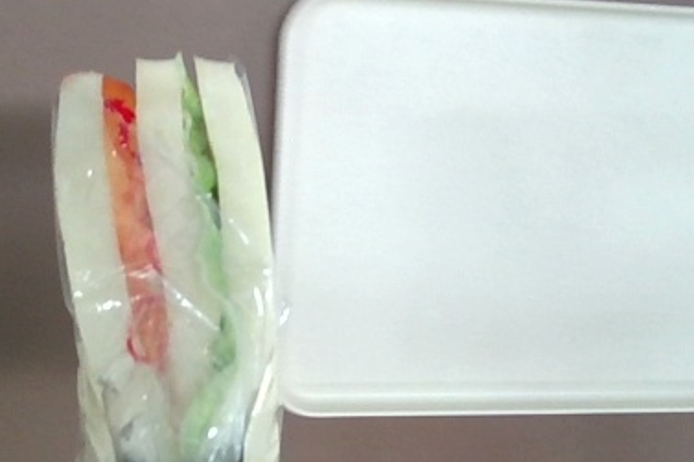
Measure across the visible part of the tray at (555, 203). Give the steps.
True size: about 27.5 cm
Edge pixels: (570, 0), (570, 413)
Size in the image = 413 - 0 = 413 px
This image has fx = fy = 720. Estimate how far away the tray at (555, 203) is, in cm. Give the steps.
Depth = focal length * true size / size in the image = 720 * 27.5 / 413 = 47.9 cm
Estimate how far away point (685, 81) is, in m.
0.442
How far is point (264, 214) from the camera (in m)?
0.172
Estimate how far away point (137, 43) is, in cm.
40.3
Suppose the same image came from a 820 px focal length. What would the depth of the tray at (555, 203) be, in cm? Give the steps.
Depth = focal length * true size / size in the image = 820 * 27.5 / 413 = 54.6 cm
